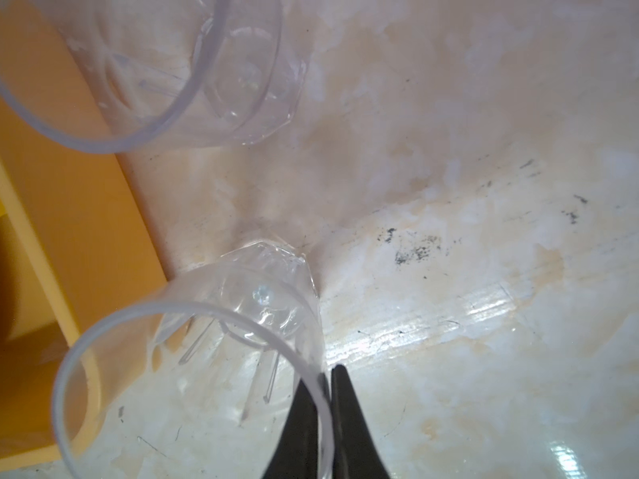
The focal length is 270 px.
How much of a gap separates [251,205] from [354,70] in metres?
0.09

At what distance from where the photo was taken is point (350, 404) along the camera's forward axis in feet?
0.24

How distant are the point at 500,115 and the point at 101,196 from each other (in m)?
0.21

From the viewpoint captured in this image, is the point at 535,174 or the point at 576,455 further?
the point at 576,455

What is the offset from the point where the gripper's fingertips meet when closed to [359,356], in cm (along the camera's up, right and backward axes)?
(-2.2, 2.4, -7.3)

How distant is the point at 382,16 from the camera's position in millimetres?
125

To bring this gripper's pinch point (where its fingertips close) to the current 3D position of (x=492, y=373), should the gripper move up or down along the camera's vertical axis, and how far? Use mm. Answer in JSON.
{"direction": "down", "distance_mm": 25}

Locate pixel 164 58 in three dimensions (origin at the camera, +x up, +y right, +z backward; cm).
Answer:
(9.9, -9.0, -15.4)

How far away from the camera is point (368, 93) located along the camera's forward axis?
0.13 meters

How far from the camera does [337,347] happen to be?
17.2cm

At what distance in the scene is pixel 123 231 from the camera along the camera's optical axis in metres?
0.15

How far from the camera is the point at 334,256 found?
0.16m

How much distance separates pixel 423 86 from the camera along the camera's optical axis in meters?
0.13

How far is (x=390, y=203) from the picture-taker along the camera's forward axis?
144mm

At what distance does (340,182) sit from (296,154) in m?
0.03

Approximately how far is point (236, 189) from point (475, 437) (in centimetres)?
20.2

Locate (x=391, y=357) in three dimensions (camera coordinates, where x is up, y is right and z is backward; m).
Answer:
(-0.067, 0.044, -0.165)

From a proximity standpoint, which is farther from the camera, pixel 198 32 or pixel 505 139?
pixel 198 32

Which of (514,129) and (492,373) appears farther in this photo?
(492,373)

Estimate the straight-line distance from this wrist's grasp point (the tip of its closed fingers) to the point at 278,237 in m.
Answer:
0.09

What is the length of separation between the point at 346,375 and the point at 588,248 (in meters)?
0.13

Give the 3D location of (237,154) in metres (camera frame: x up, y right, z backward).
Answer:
(0.047, -0.048, -0.157)

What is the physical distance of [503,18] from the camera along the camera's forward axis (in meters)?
0.12

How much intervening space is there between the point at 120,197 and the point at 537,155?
0.728 ft

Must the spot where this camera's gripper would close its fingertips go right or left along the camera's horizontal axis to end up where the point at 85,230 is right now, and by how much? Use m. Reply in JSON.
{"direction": "left", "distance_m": 0.112}
